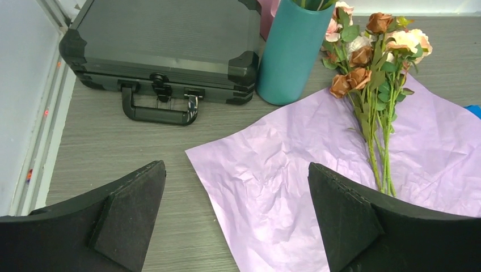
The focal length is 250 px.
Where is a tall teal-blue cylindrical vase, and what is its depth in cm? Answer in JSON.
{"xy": [299, 24], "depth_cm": 33.5}
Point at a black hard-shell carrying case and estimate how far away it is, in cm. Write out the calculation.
Pixel: (169, 49)
Endpoints: (67, 62), (258, 62)
Span in the image = 258 − 67 = 191 px
Actual span ≈ 32.3 cm
Distance from the camera = focal length × actual span ÷ span in the image = 250 × 32.3 ÷ 191 = 42.3 cm
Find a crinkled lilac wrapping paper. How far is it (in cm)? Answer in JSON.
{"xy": [251, 165], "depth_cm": 43.2}
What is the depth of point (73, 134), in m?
0.442
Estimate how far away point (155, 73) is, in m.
0.416
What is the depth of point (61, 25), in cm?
57.9
